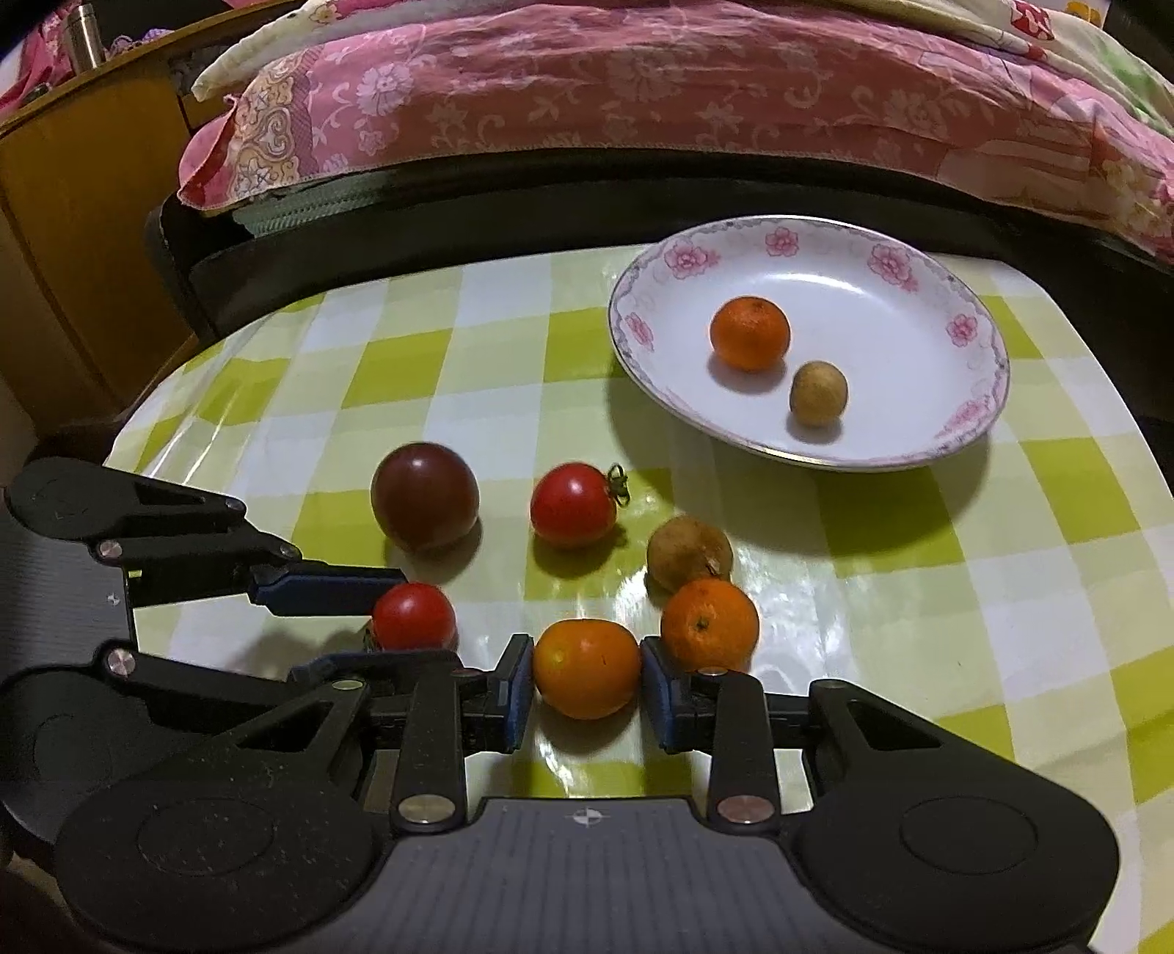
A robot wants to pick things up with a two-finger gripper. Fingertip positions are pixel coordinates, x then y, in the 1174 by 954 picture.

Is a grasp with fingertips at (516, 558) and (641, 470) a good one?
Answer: Yes

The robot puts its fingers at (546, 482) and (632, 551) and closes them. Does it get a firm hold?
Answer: Yes

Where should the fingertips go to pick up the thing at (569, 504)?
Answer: [[576, 600], [585, 456]]

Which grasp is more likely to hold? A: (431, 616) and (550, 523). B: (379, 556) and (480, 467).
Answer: B

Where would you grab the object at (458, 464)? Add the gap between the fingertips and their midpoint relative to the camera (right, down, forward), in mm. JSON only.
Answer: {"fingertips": [[366, 528], [517, 503]], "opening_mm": 66, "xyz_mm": [-61, 0, 210]}

